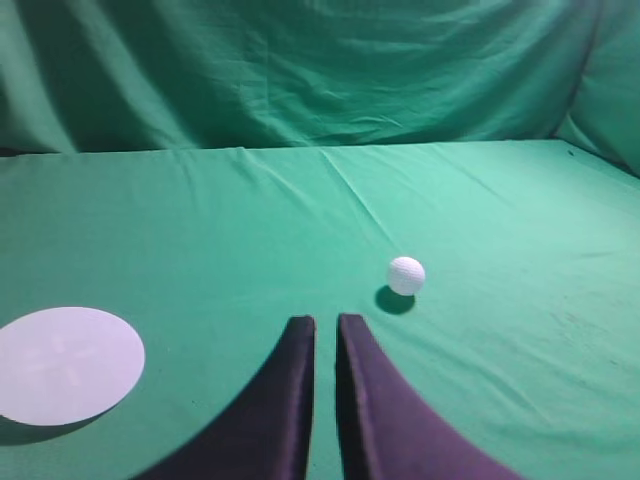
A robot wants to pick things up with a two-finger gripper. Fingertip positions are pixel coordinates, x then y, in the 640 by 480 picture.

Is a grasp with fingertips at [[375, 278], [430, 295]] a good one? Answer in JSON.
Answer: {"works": true}

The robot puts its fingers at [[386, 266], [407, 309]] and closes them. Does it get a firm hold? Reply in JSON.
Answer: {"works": true}

